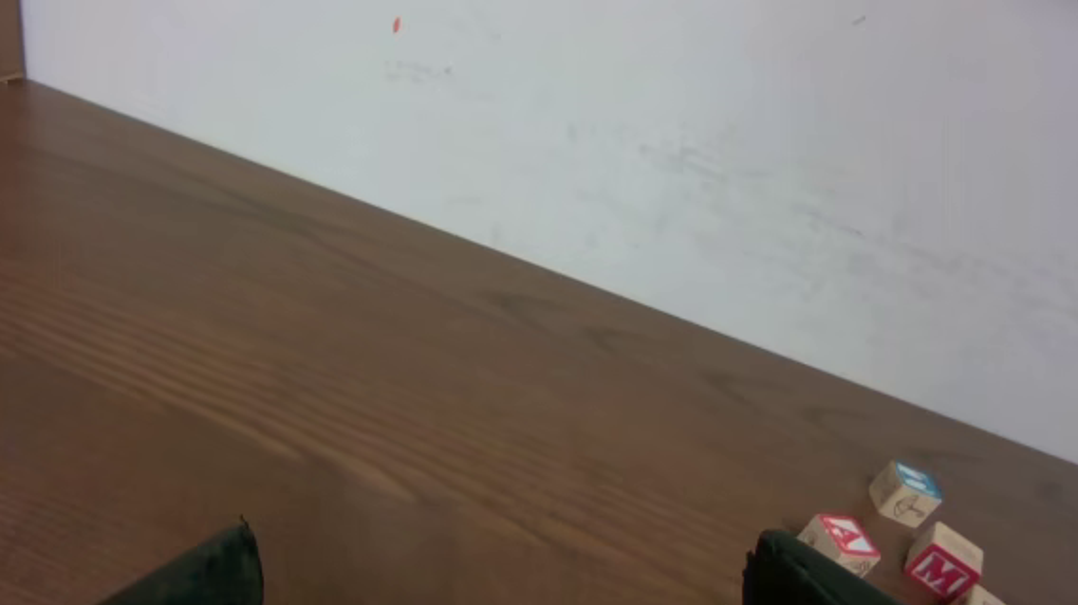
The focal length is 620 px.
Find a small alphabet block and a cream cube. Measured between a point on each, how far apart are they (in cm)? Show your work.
Small alphabet block: at (836, 533), depth ≈ 35.6 cm
Cream cube: at (904, 492), depth ≈ 42.9 cm
Offset across the image ≈ 8.8 cm
Depth offset = 42.9 − 35.6 = 7.3 cm
Distance = √(offset across the image² + depth offset²) = √(8.8² + 7.3²) = 11.4 cm
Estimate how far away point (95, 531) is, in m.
0.251
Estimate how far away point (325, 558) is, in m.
0.275
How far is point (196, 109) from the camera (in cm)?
58.4
